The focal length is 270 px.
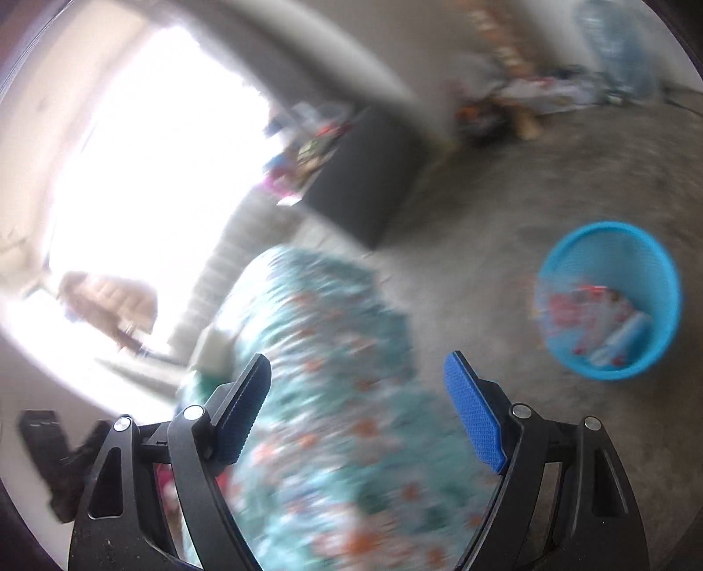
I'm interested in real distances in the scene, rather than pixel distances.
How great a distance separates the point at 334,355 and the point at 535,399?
0.484 m

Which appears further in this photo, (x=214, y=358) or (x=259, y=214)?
(x=259, y=214)

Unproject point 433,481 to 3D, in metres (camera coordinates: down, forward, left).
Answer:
(0.162, 0.182, -0.062)

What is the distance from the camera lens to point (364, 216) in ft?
3.892

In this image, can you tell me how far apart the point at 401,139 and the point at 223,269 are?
196.3 cm

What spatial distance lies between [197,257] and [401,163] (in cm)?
198.1

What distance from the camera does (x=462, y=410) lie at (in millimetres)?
89

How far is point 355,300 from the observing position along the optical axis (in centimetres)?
37.4

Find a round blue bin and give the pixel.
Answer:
(608,303)

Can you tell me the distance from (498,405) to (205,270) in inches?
104.59

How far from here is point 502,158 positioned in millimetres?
893

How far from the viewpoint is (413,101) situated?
1003 millimetres

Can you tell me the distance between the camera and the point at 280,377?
0.260 m

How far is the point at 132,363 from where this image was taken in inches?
52.50

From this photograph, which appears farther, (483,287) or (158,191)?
(158,191)

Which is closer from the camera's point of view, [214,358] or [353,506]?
[353,506]

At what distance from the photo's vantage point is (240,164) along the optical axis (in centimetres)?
207.3

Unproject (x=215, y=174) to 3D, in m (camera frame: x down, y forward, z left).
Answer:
(-1.029, 2.000, 1.277)
